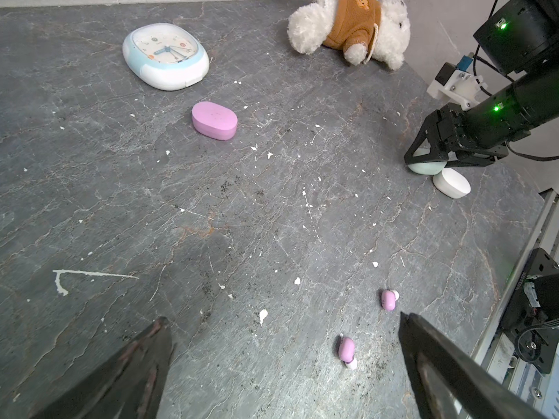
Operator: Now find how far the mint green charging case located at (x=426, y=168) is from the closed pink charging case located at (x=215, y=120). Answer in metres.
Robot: 0.340 m.
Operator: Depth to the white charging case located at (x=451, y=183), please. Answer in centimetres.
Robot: 38.6 cm.
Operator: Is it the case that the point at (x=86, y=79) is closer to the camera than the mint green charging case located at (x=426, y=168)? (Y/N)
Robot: Y.
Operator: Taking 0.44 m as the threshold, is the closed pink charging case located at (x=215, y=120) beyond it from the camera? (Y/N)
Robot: N.
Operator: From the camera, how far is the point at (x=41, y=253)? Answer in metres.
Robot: 0.228 m.
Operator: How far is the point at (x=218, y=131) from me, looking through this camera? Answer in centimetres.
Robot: 31.0 cm.
